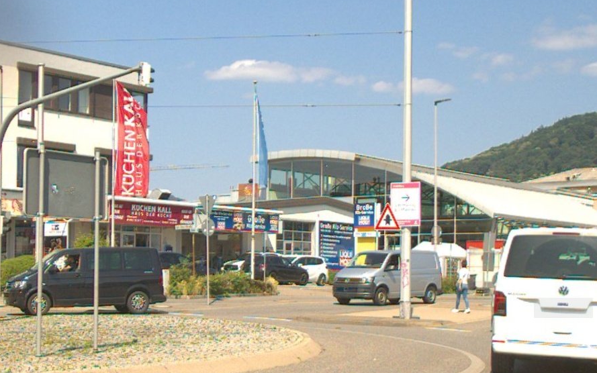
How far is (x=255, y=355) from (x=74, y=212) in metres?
3.11

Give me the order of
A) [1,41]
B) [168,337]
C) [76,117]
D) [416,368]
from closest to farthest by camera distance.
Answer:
[416,368] → [168,337] → [1,41] → [76,117]

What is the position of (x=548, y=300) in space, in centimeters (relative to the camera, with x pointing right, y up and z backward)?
(318, -141, -1425)

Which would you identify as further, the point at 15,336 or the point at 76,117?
the point at 76,117

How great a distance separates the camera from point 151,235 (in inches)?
2207

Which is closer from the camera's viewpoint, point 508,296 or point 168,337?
point 508,296

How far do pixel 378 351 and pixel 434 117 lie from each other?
126 feet

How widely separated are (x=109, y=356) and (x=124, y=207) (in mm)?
39364

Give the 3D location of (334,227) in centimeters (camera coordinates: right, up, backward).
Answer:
(232, -256, -7122)

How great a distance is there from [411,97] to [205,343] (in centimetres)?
1680

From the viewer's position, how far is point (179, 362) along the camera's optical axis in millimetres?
13337

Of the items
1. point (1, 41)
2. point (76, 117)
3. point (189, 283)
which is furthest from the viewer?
point (76, 117)

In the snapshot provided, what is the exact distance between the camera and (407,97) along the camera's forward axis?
31603mm

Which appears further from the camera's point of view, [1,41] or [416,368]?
[1,41]

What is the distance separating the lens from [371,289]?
3901cm

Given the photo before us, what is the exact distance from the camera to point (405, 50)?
3174cm

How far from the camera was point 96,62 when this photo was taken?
55.2 meters

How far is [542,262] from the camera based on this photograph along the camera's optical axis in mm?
14277

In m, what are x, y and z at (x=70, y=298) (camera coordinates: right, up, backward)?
(-6.71, -3.16, -31.43)

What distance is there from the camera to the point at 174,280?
39.7 meters

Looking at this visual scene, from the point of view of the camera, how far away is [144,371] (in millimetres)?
12762

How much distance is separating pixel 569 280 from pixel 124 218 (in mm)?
40739

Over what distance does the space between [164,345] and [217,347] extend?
106 centimetres
